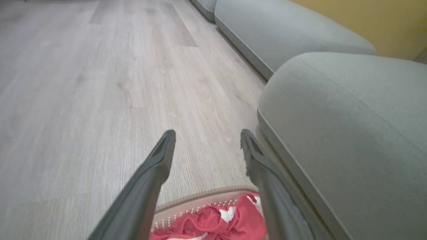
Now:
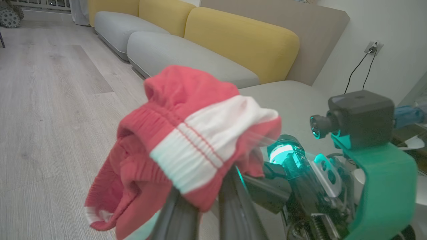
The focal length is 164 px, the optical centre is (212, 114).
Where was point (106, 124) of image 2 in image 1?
[189, 74]
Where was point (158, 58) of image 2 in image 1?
[249, 14]
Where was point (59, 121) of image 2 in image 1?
[150, 63]
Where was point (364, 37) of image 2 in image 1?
out of view
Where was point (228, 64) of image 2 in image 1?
[337, 27]
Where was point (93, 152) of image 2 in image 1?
[175, 95]
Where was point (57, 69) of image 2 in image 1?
[151, 20]
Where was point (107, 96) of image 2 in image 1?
[191, 50]
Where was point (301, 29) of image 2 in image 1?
out of view
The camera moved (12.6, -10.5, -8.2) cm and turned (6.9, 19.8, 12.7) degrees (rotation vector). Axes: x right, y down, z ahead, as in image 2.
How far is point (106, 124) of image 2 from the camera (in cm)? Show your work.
Match in image 1: (189, 74)
Lens distortion: small
Corrected for the turn = (189, 74) rotated by (-6.9, -19.8, -12.7) degrees = (120, 104)
Shift in y = 104 - 124 = -20 px
Pixels from centre = 104 - 114 = -10 px
Depth = (focal length · move down - pixels from centre · move ahead) / shift = (164 · (-10.5) - (-10) · (-8.2)) / (-20) = (-1722 - 82) / (-20) = -1804 / (-20) = 90.2 cm
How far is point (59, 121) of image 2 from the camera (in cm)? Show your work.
Match in image 1: (150, 63)
Lens distortion: too large to triangulate
Depth ≈ 82.1 cm
